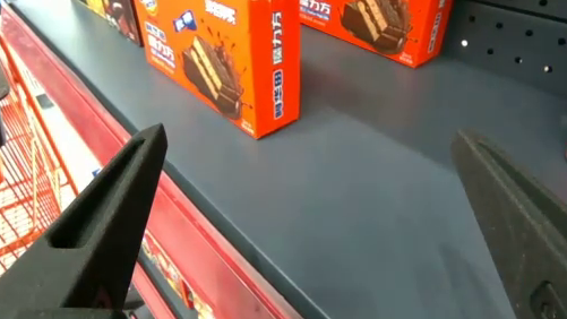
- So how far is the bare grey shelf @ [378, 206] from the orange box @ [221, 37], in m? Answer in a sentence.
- In the real scene, the bare grey shelf @ [378, 206] and the orange box @ [221, 37] are separated by 0.142 meters, point to point.
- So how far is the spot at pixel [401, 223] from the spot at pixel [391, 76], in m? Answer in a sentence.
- In the real scene, the spot at pixel [401, 223] and the spot at pixel [391, 76] are separated by 0.168 meters, point to point.
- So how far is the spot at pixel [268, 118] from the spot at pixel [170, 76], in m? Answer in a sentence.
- In the real scene, the spot at pixel [268, 118] and the spot at pixel [170, 76] are separated by 0.125 meters, point to point.
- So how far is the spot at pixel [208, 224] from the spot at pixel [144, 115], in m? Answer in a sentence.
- In the real scene, the spot at pixel [208, 224] and the spot at pixel [144, 115] are separated by 0.129 meters, point to point.
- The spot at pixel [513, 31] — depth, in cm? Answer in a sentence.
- The spot at pixel [513, 31] sits 32.2 centimeters from the camera.
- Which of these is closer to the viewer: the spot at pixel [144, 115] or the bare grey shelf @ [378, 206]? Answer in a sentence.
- Depth-wise, of the spot at pixel [144, 115] and the bare grey shelf @ [378, 206], the nearer is the bare grey shelf @ [378, 206].
